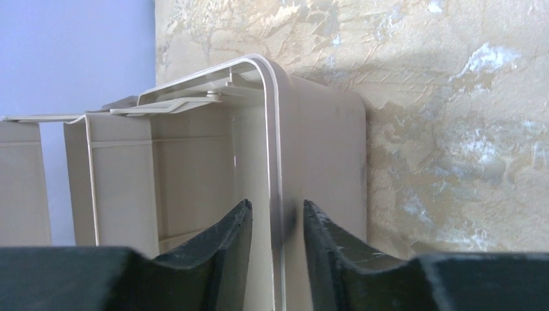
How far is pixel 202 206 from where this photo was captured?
306 millimetres

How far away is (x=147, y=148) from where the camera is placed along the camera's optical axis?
0.737 feet

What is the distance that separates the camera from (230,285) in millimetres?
92

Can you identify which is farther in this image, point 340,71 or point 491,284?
point 340,71

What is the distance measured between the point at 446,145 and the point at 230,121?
218mm

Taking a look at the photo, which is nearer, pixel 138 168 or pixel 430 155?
pixel 430 155

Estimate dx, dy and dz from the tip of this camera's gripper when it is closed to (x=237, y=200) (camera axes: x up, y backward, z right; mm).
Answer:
(-23, -189, -49)

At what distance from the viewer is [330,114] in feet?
0.566

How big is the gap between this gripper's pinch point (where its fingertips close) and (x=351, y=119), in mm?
87

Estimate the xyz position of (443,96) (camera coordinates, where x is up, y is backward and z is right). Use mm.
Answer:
(39, -174, 102)

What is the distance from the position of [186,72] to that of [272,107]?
361 millimetres

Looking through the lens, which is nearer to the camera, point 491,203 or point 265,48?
point 491,203

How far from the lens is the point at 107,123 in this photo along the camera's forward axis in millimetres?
203

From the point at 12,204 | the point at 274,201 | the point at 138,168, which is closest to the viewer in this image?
the point at 274,201

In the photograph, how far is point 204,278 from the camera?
2.37 inches

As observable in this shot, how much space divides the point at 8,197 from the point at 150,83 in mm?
416

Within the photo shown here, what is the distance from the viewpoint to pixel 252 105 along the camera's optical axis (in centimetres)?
29.2

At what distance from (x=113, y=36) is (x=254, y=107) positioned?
1.453 ft

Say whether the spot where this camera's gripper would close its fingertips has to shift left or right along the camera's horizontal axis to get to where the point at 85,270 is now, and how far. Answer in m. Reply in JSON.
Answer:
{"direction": "left", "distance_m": 0.020}

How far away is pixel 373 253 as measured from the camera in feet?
0.254

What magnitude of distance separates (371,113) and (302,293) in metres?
0.137

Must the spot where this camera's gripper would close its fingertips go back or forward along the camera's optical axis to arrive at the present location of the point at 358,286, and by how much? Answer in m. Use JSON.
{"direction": "back", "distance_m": 0.097}

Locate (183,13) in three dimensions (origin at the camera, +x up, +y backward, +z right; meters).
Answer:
(0.226, -0.433, -0.150)

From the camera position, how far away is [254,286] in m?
0.326

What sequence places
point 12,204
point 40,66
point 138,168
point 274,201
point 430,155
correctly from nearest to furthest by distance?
point 274,201 → point 430,155 → point 138,168 → point 12,204 → point 40,66

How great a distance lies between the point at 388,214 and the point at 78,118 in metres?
0.248

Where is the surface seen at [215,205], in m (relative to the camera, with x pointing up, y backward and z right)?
(-0.052, -0.319, -0.073)
